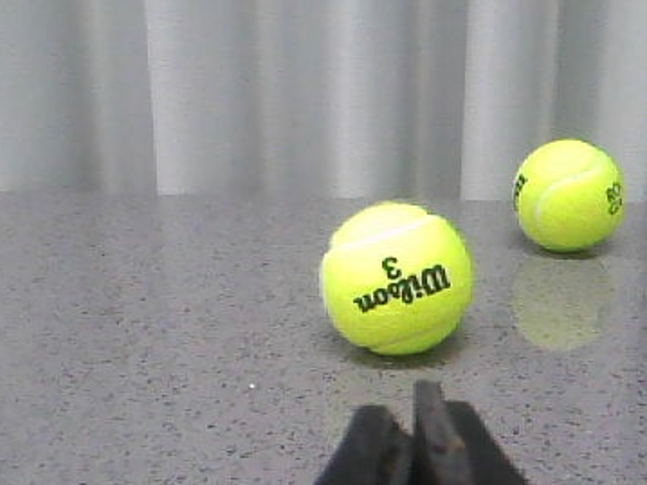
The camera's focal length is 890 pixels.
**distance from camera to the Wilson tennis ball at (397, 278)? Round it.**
Around 14 inches

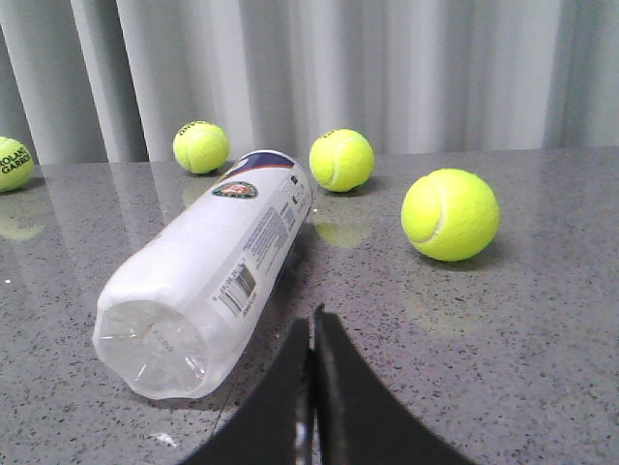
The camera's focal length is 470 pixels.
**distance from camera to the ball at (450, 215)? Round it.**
Around 12 inches

